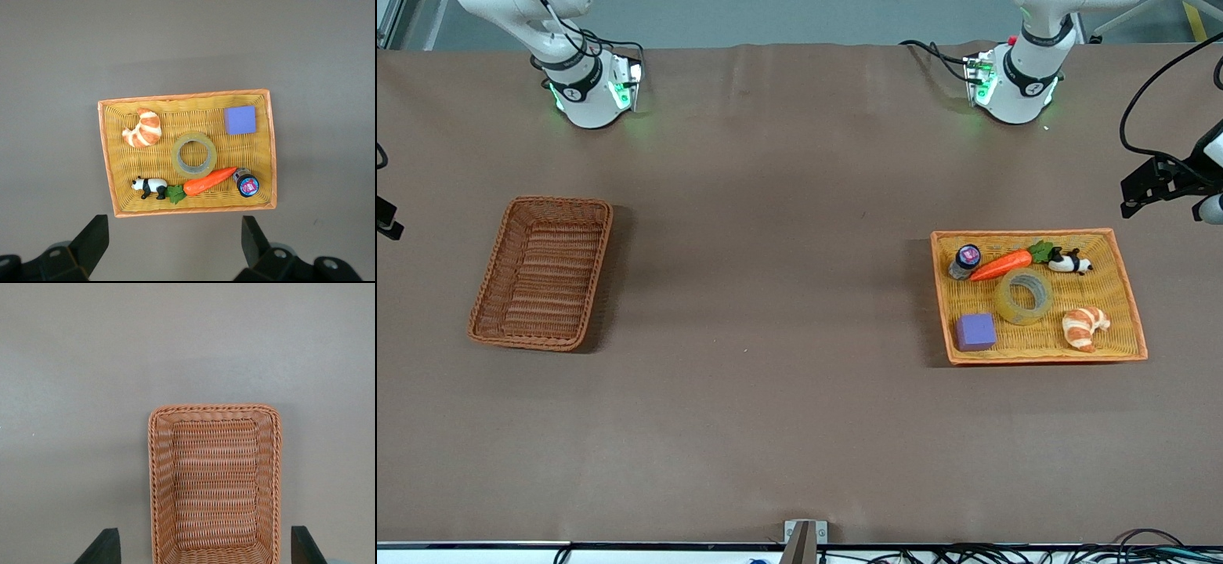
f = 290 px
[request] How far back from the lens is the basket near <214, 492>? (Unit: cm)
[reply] 59.2 cm
